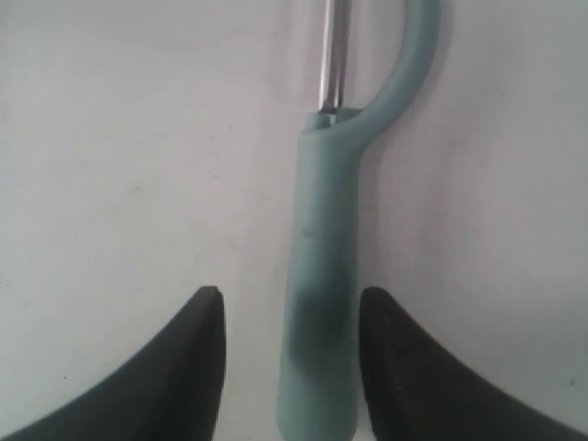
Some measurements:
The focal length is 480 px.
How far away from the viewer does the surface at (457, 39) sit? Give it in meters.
0.133 m
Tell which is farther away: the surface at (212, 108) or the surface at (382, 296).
the surface at (212, 108)
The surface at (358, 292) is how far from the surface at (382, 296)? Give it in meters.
0.041 m
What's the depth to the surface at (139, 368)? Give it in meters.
0.081 m
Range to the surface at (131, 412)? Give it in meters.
0.069 m
